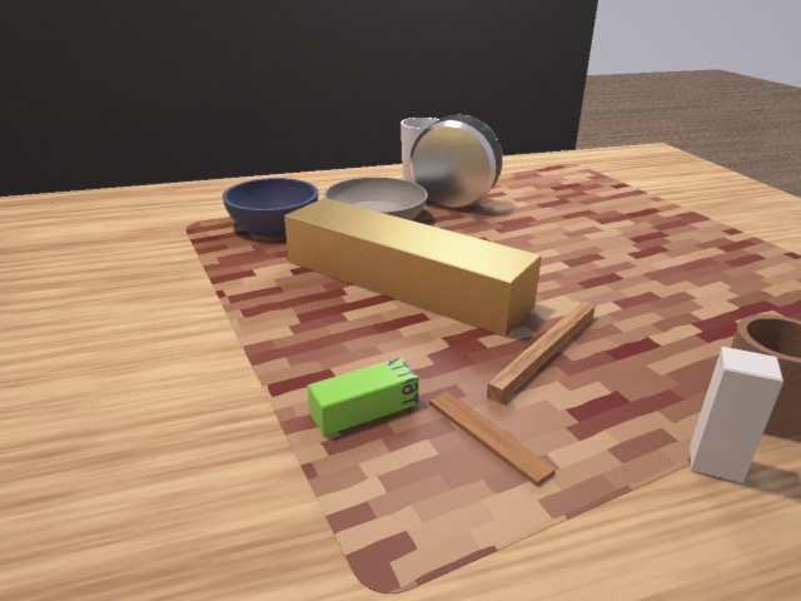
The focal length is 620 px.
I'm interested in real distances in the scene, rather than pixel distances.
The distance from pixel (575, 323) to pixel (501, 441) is 121 millimeters.
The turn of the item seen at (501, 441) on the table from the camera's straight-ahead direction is 39°.
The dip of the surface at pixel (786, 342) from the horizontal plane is 90°.
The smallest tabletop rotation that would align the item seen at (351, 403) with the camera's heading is 62°.
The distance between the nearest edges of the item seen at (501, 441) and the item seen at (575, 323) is 17 millimeters.
